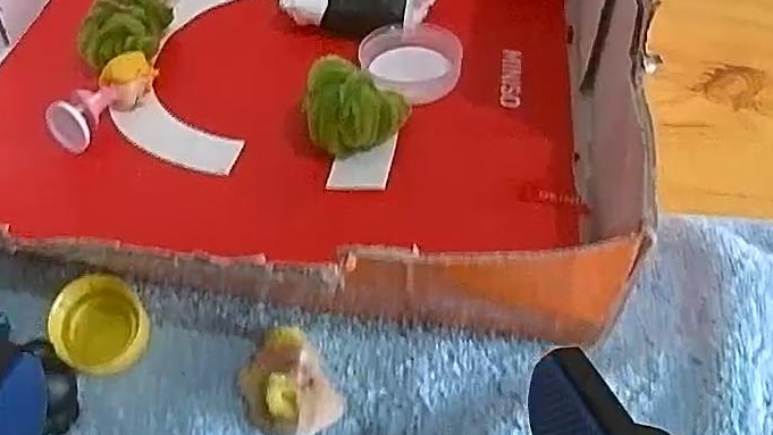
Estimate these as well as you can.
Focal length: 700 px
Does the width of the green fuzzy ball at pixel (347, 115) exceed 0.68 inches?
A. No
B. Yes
B
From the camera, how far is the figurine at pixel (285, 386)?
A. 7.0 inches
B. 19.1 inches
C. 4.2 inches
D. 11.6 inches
A
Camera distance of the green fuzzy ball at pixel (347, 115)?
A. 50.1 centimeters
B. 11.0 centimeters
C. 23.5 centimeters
C
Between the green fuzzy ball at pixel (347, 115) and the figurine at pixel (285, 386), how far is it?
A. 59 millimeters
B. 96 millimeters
B
